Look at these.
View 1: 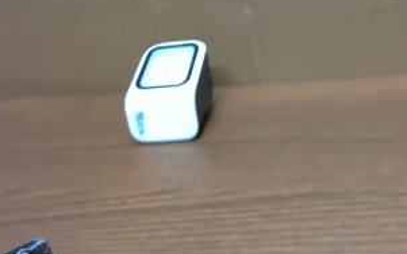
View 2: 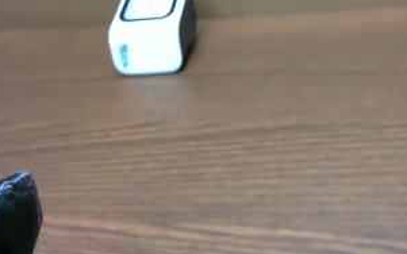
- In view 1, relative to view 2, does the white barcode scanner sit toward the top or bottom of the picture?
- Bottom.
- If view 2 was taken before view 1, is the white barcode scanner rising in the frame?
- No.
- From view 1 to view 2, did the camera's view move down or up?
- Down.
